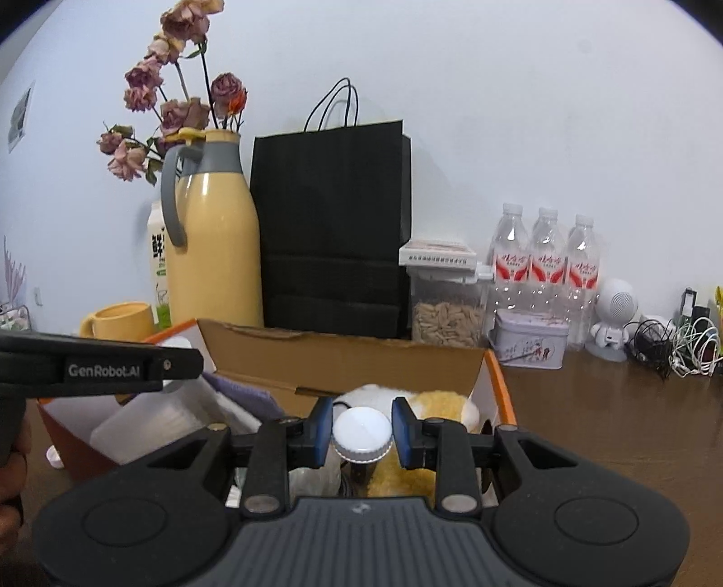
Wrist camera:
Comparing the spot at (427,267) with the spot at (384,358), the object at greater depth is the spot at (427,267).
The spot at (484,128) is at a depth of 45.7 centimeters.
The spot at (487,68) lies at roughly 41.8 centimeters from the camera.
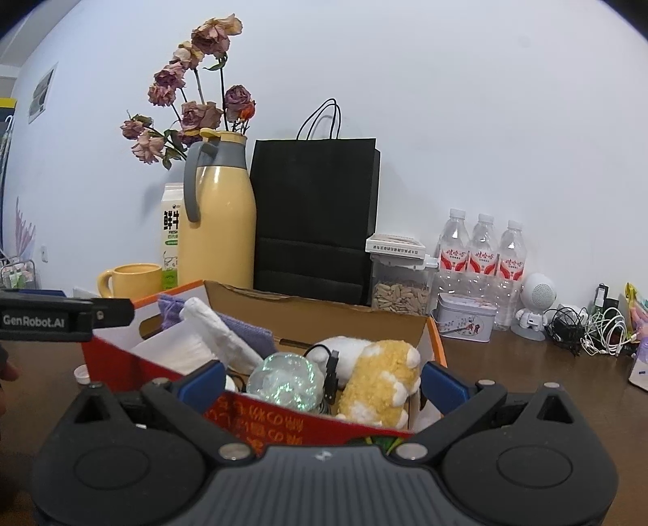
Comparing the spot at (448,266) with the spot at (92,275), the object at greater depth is the spot at (92,275).
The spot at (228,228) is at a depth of 44.4 centimeters.
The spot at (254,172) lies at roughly 55.2 centimeters from the camera.
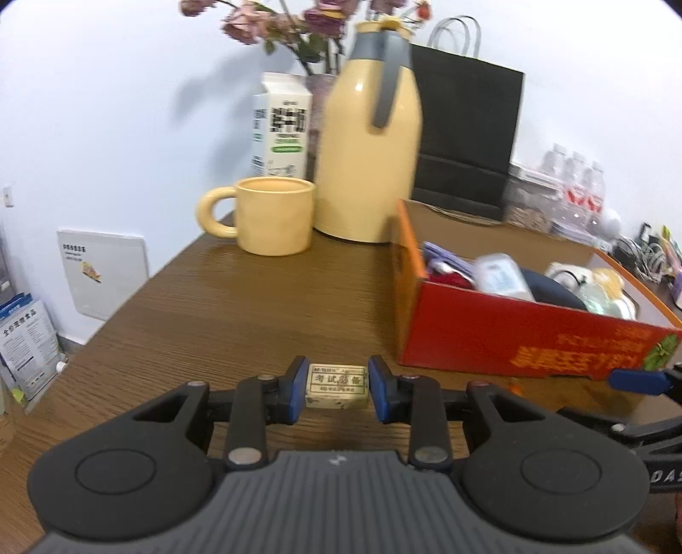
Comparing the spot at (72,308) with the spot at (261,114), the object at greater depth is the spot at (72,308).
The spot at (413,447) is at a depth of 6.3 centimeters.
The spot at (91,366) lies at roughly 17.3 centimeters from the camera.
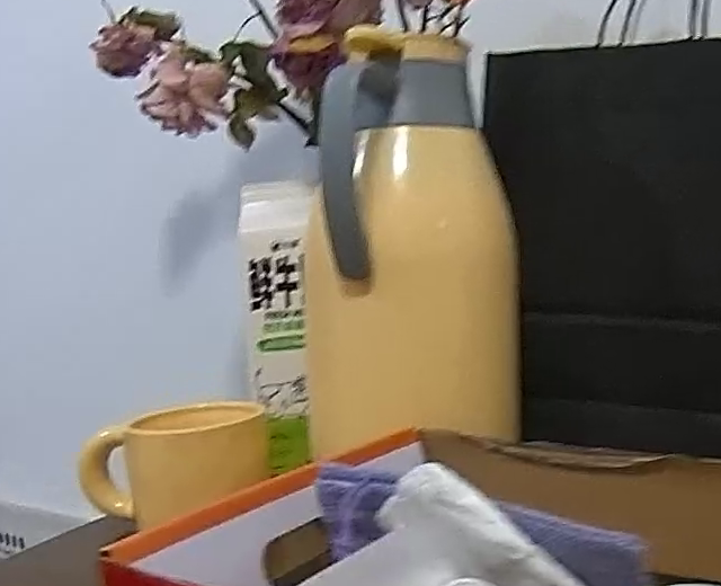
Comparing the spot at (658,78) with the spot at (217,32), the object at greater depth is the spot at (217,32).
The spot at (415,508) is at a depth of 29.6 centimeters.
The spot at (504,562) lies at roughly 28.0 centimeters from the camera.
